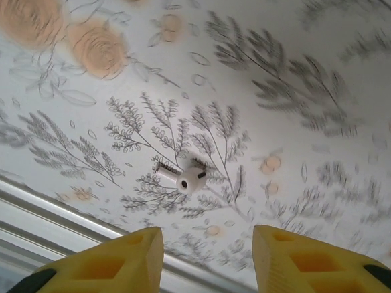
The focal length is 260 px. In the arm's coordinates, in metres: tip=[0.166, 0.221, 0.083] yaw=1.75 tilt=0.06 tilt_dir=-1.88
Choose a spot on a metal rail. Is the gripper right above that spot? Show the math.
Metal rail: pixel (69, 212)
Spot straight below the gripper: (211, 147)
Gap right in the picture ~ -0.104 m
Gap up in the picture ~ -0.054 m
Picture right, in the arm's axes = (cos(yaw), sin(yaw)) = (cos(1.75), sin(1.75)) = (-0.178, 0.984)
Picture up, in the arm's axes = (-sin(yaw), cos(yaw)) = (-0.984, -0.178)
Move = gap right * picture right + gap up * picture up = -0.104 * (-0.178, 0.984) + (-0.054) * (-0.984, -0.178) = (0.072, -0.093) m
New position = tip + move = (0.166, 0.221) + (0.072, -0.093) = (0.238, 0.128) m
Length of the move = sqrt(0.072**2 + (-0.093)**2) = 0.118 m
Lined up (within 0.02 m)? 0.118 >= 0.02, so no
